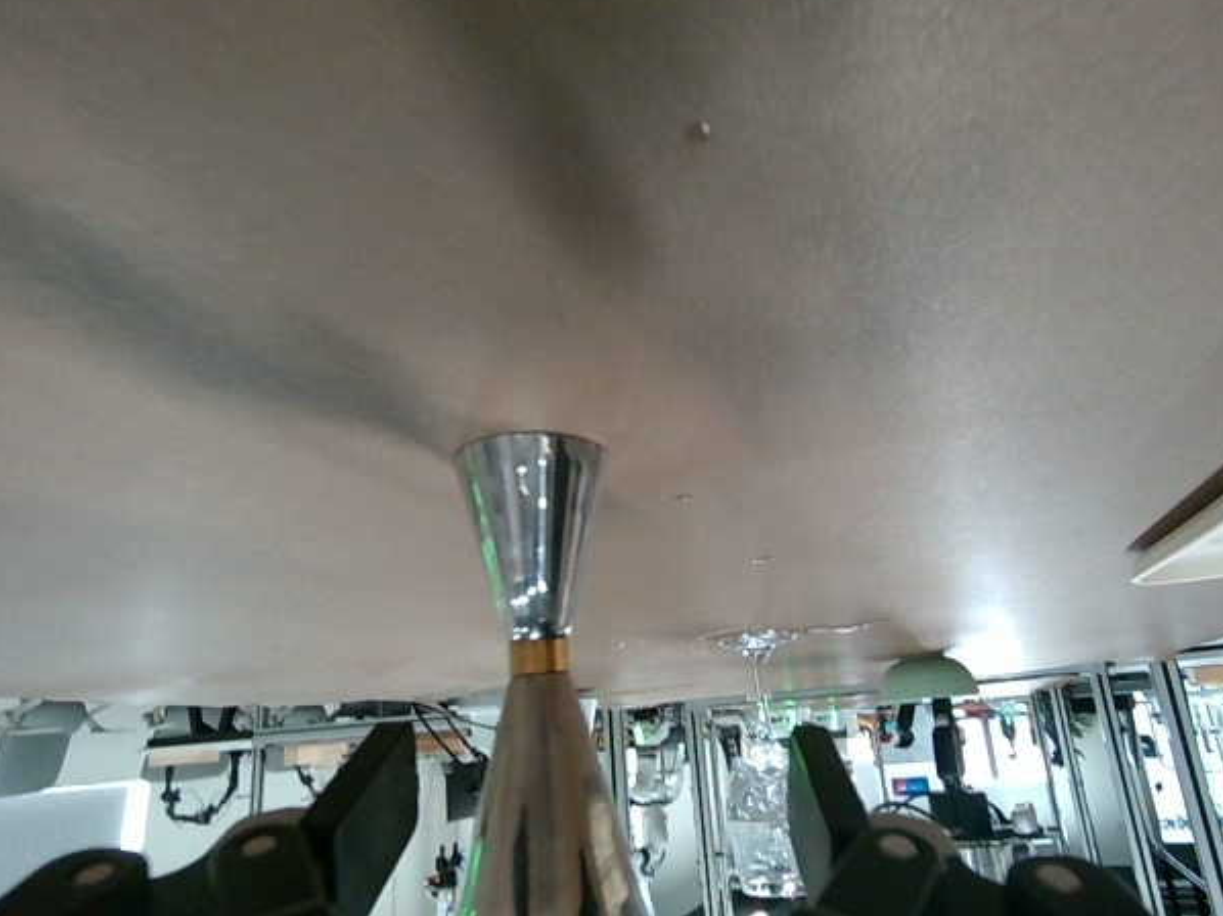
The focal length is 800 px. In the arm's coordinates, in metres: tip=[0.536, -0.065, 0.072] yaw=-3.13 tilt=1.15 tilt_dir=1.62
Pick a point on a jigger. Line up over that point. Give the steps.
Jigger: pixel (524, 540)
Spot straight below the gripper: (576, 424)
Gap right in the picture ~ -0.015 m
Gap up in the picture ~ -0.018 m
Picture right, in the arm's axes = (cos(yaw), sin(yaw)) = (cos(-3.13), sin(-3.13)) = (-1.000, -0.012)
Picture up, in the arm's axes = (-sin(yaw), cos(yaw)) = (0.012, -1.000)
Move = gap right * picture right + gap up * picture up = -0.015 * (-1.000, -0.012) + (-0.018) * (0.012, -1.000) = (0.015, 0.018) m
Goal = tip + move = (0.536, -0.065) + (0.015, 0.018) = (0.551, -0.047) m
Length of the move = sqrt(0.015**2 + 0.018**2) = 0.023 m
Lined up before the move (within 0.02 m)? 0.023 >= 0.02, so no
